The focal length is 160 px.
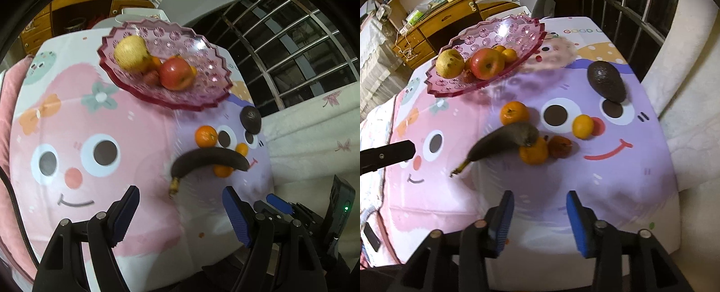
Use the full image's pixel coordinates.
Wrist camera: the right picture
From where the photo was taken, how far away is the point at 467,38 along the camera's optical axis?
0.995 feet

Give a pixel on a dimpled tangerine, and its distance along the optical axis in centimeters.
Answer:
(534, 152), 19.7 centimeters

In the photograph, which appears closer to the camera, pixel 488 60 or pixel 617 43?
pixel 488 60

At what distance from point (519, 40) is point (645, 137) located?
1.088 feet

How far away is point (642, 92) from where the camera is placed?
244mm

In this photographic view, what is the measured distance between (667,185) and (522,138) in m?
0.243

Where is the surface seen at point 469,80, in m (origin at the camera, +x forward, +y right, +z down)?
(0.273, -0.145, -0.137)

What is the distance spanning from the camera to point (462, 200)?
8.81 inches

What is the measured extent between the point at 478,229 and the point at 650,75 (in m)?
0.329

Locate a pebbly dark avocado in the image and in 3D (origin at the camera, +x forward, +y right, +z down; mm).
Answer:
[607,81], at (211, 105, -103)

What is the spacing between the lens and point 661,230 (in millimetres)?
164

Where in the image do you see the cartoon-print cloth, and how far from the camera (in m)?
(615,172), 0.208 m

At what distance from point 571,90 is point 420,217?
0.391 metres

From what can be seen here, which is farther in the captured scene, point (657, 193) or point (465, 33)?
point (465, 33)

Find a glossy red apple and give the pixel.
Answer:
(486, 64)

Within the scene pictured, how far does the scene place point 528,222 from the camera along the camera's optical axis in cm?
20.2

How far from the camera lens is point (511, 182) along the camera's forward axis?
0.224 meters

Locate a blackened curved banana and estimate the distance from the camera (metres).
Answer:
(502,143), 0.211 metres

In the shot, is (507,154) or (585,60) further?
(585,60)

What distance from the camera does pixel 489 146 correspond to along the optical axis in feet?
0.710

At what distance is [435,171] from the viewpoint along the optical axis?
0.814ft

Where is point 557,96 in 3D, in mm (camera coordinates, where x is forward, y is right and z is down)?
(261, 31, -87)
